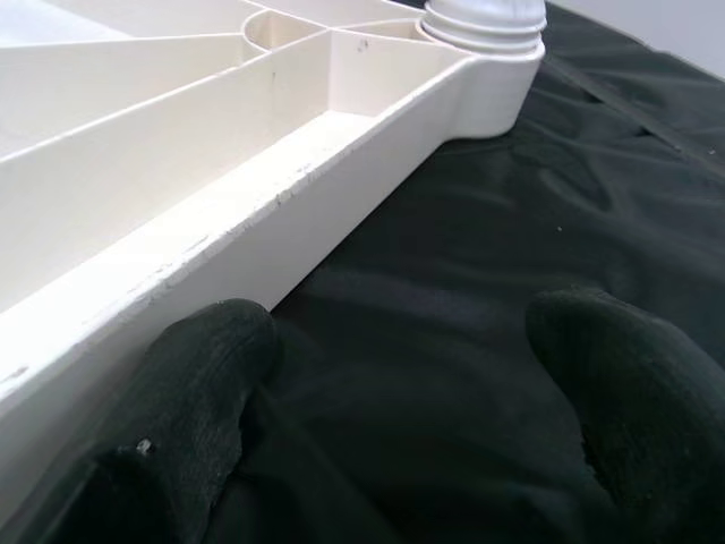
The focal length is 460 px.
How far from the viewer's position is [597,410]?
3.05 inches

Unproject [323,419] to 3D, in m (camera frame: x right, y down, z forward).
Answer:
(-0.009, 0.034, 0.101)

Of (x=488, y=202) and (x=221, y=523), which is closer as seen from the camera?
(x=221, y=523)

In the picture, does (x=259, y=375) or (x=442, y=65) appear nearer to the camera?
(x=259, y=375)

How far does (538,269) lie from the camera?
16.5 cm

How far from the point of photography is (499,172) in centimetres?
21.6

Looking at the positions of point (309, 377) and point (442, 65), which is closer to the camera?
point (309, 377)

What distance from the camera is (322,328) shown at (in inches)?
5.05

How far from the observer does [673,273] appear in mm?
172

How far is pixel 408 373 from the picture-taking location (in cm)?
12.3

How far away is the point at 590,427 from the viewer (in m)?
0.079

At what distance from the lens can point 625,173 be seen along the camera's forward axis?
228 millimetres

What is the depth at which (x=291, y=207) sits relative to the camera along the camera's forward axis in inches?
3.98

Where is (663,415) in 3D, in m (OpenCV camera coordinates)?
(0.042, 0.021, 0.063)

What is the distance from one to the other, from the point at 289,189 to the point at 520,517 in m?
0.082

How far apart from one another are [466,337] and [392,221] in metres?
0.057

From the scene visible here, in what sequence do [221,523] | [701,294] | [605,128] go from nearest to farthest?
[221,523]
[701,294]
[605,128]

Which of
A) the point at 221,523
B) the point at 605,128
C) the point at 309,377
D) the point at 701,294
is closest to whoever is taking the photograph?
the point at 221,523

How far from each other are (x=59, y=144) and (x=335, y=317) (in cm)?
8.5

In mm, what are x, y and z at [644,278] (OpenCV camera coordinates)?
(105, 4, 170)

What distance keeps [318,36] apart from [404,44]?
0.039 m

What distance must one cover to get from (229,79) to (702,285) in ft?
0.613

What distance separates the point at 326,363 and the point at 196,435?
0.181ft
